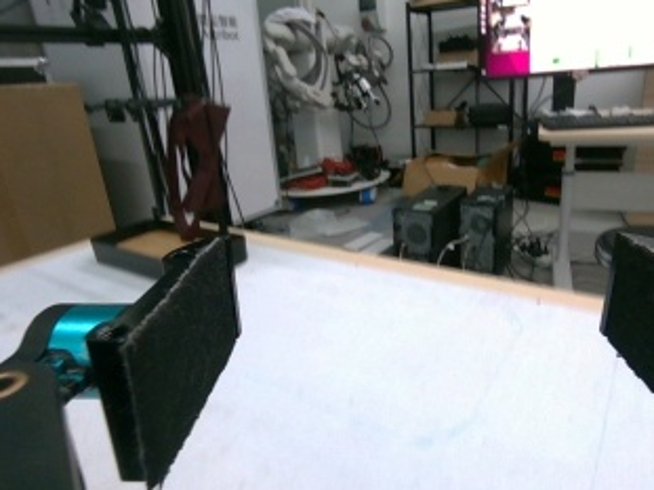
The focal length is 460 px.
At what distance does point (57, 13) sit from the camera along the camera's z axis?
2337 millimetres

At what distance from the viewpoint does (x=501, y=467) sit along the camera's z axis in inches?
9.43

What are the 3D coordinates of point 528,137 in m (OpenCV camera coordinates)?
(1.198, -0.637, 2.602)

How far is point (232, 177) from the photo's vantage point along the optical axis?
2.587 m

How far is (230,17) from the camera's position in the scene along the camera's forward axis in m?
2.380

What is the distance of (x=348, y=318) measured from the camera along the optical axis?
1.341 feet

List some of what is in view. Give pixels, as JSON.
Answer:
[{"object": "tray", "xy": [152, 247]}]

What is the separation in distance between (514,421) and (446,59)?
3354mm

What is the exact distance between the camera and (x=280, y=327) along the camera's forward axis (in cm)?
41.0

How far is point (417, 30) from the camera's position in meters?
3.363

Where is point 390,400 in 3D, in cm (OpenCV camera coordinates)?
(4.2, 10.4, 30.2)

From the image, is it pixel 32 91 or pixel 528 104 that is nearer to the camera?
pixel 32 91

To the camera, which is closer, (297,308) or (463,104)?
(297,308)

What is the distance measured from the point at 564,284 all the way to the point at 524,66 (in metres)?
0.792

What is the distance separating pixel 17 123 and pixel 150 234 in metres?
1.503

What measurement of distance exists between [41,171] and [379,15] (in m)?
2.619

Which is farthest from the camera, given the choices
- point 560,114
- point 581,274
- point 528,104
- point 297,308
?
point 528,104

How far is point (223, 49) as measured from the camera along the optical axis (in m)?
2.391
